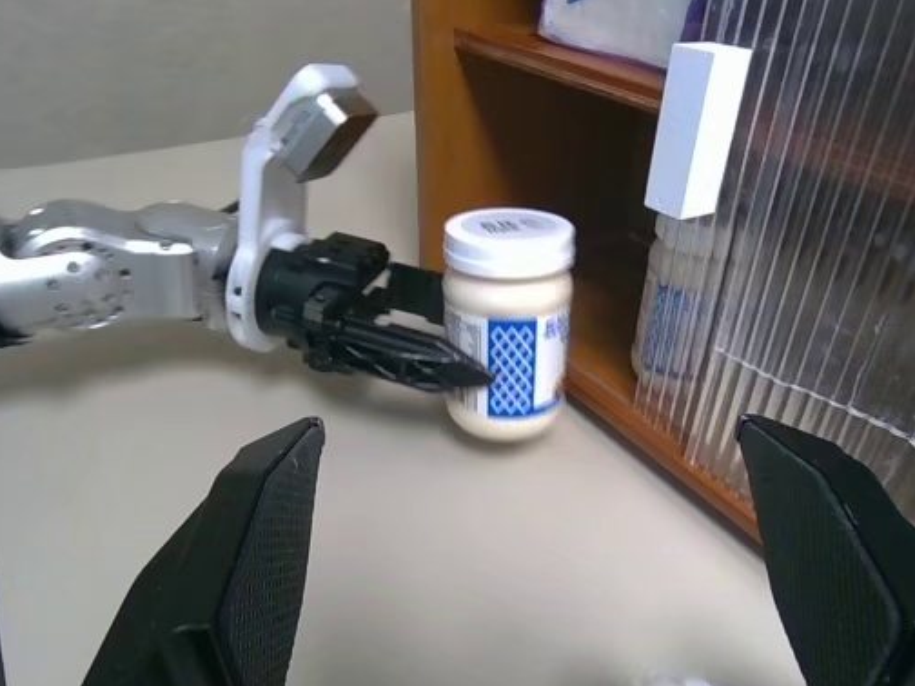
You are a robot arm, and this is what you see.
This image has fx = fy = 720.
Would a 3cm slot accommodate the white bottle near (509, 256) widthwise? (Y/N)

N

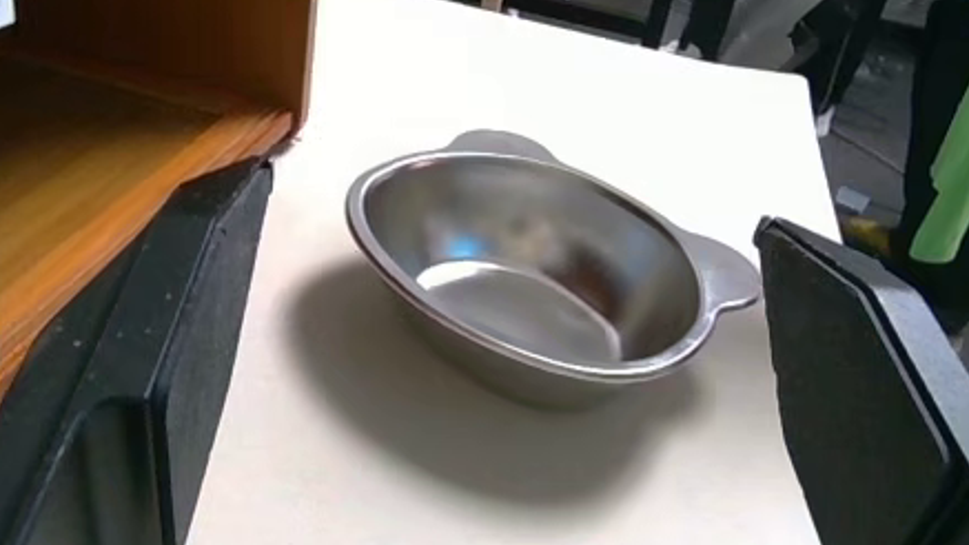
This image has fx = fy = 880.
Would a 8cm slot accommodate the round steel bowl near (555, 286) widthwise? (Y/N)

N

